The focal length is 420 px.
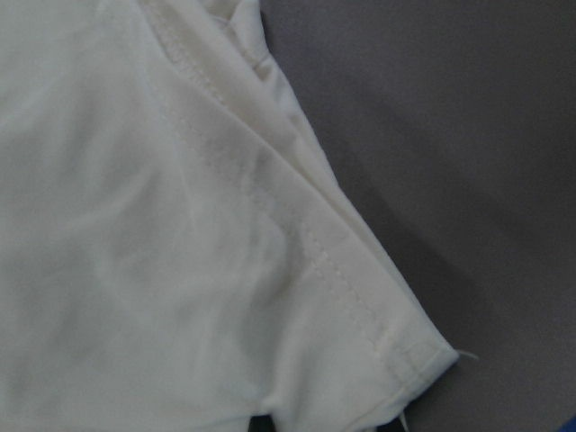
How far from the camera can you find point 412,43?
14.3 centimetres

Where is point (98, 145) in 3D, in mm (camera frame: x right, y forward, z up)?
(-67, 146, 24)

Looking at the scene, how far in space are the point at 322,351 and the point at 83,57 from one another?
13.2cm

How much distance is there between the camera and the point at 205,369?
0.144 meters

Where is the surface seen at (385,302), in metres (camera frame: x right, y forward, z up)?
(0.033, 0.140, -0.030)

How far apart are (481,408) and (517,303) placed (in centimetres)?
3.9

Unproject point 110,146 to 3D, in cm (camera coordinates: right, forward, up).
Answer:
(-6.3, 14.6, 2.4)

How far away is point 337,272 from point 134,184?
7.7 cm

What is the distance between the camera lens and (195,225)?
5.72 inches

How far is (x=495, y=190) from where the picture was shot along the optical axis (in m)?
0.143

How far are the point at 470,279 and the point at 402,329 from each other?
3.0 centimetres

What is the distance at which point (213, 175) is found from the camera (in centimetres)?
14.4

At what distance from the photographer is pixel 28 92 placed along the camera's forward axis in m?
0.147

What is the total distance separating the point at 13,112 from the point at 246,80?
84 millimetres

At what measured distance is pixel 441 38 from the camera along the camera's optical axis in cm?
14.2

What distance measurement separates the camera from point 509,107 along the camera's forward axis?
14.1 cm

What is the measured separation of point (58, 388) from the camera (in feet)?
0.491

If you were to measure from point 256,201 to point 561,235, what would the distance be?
0.105 meters
